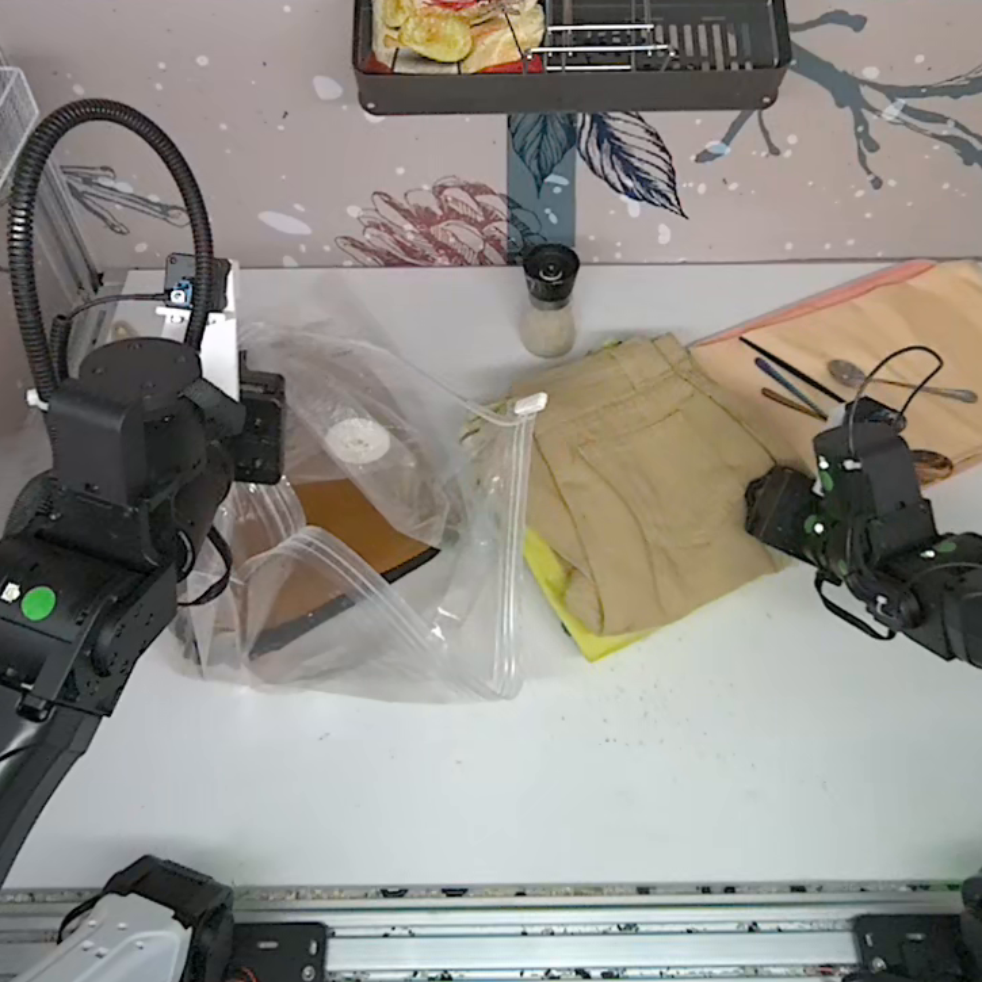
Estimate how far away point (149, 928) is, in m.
0.619
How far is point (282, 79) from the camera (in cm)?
109.7
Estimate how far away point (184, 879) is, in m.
0.678
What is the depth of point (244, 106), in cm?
112.2
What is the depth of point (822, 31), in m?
1.065
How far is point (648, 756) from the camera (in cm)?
86.2
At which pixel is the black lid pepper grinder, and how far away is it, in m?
(550, 267), 1.078 m
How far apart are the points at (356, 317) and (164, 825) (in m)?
0.579
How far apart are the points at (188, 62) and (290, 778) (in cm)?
74.0
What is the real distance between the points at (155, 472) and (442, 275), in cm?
81.1
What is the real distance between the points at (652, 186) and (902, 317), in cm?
33.9
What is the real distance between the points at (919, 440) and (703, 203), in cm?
38.6
